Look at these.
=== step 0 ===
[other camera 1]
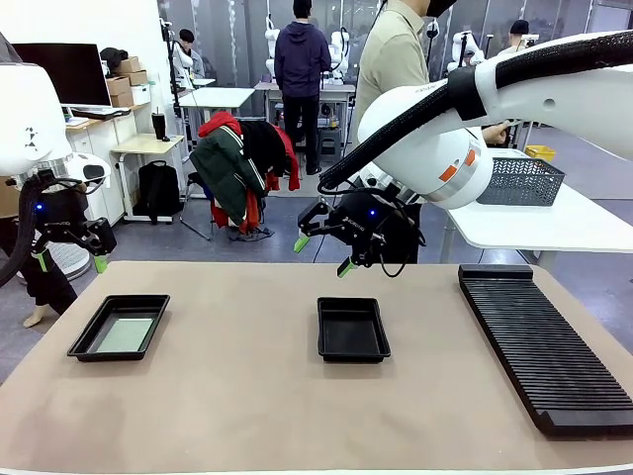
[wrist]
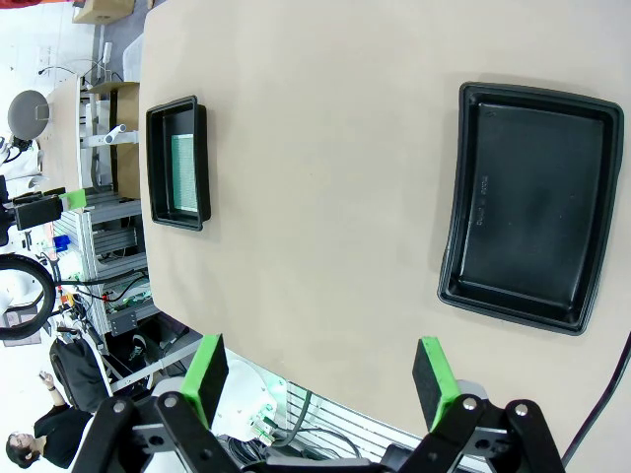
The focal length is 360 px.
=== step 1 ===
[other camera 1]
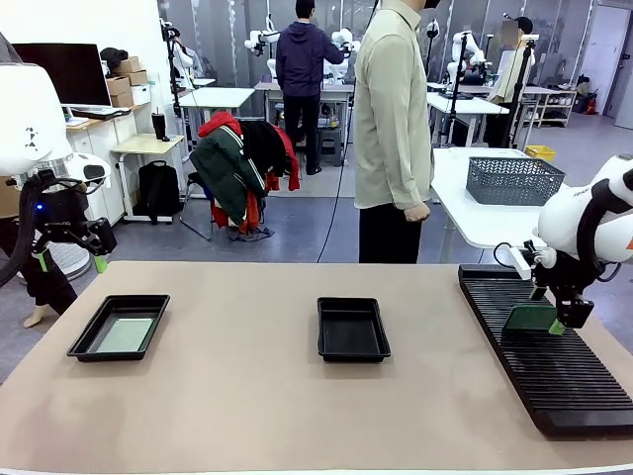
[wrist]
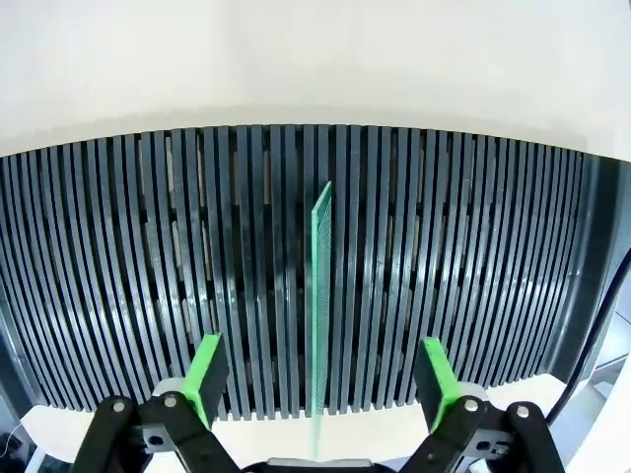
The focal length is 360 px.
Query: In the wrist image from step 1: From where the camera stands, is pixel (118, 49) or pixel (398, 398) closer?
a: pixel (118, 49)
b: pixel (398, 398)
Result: a
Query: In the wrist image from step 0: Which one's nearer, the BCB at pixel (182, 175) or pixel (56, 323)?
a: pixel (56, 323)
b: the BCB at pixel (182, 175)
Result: b
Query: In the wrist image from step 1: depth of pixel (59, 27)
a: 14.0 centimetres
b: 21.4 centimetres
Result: a
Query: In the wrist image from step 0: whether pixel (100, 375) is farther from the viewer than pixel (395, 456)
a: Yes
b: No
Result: a
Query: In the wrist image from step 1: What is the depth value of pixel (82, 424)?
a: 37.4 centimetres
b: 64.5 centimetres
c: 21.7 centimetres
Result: c
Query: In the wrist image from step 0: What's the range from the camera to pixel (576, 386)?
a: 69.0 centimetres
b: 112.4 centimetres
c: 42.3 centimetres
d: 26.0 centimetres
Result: d
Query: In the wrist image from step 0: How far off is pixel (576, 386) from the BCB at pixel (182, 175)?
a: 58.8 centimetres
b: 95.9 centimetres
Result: a
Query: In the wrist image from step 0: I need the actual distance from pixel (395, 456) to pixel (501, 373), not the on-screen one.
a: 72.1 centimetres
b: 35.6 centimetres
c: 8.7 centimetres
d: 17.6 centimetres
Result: b
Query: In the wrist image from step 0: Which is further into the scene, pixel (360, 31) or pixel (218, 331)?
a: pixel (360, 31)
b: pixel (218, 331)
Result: b
